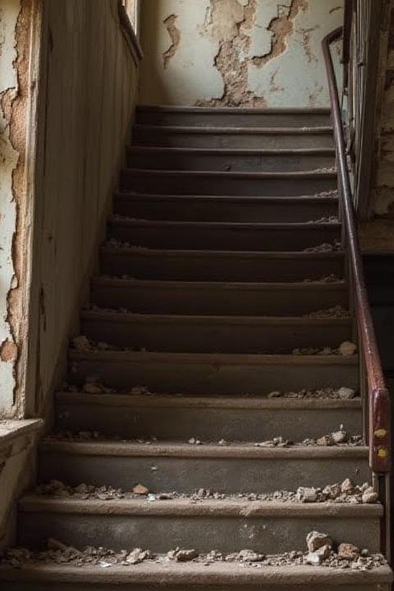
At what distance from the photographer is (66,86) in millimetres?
3678

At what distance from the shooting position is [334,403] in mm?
3590

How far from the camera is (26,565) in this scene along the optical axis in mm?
3007

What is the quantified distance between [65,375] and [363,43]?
2093mm

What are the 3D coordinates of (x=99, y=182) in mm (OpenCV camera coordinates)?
(-516, -605, 4660)

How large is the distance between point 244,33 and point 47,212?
3806 millimetres

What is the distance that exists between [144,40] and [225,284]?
9.90ft

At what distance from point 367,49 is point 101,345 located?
6.08 feet

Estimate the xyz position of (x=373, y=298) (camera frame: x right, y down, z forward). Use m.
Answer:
(1.32, 0.02, 6.41)

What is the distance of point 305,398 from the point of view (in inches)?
144

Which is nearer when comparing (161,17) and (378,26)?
(378,26)

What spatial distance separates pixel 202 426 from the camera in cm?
363

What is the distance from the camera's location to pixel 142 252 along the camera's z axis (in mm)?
4631

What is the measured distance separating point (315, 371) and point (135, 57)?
9.43 ft

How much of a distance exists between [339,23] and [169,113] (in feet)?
5.20

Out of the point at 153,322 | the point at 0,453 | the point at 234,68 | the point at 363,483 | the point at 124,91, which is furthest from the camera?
the point at 234,68

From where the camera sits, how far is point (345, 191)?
4.36m

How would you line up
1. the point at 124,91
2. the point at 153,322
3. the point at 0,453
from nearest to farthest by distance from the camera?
the point at 0,453 → the point at 153,322 → the point at 124,91

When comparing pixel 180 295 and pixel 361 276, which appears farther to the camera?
pixel 180 295

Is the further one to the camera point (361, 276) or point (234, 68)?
point (234, 68)

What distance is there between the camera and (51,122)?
11.2ft

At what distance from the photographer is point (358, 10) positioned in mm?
4563

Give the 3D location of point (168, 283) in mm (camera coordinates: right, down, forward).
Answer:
(-138, -64, 4368)
